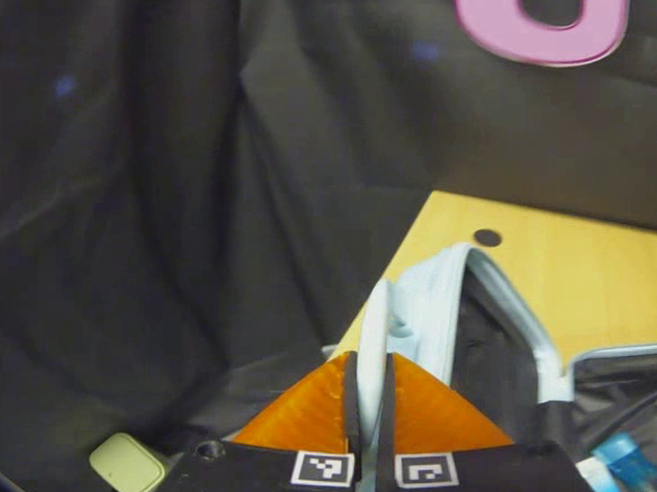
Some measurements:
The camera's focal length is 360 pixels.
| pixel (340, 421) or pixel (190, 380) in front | Pixel (340, 421) |
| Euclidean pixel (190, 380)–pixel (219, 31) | 893 mm |
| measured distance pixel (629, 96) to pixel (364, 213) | 671 mm |
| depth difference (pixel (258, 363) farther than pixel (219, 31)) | 397 mm |
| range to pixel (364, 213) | 885 mm |
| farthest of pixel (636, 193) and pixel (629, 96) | Pixel (636, 193) |
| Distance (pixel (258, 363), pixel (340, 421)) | 946 mm |
